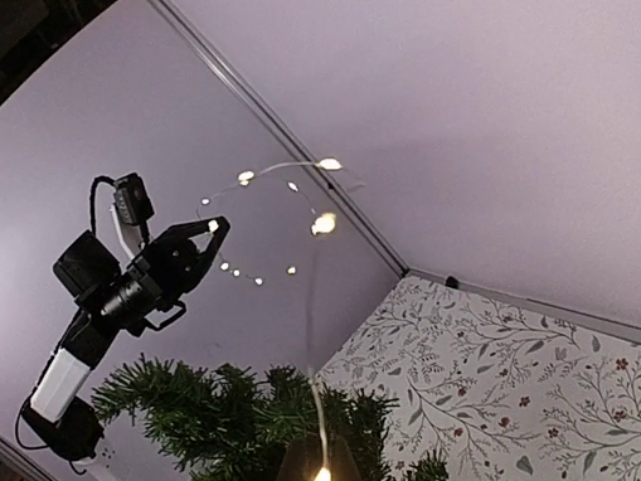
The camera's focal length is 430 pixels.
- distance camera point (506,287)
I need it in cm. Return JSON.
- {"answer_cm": 72.5}
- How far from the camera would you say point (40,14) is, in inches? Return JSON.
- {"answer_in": 99.0}
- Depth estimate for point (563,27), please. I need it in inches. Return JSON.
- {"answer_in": 11.0}
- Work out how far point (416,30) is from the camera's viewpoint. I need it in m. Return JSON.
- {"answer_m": 0.417}
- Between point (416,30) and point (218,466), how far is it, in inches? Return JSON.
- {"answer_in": 18.3}
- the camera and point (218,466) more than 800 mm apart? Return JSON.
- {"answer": false}
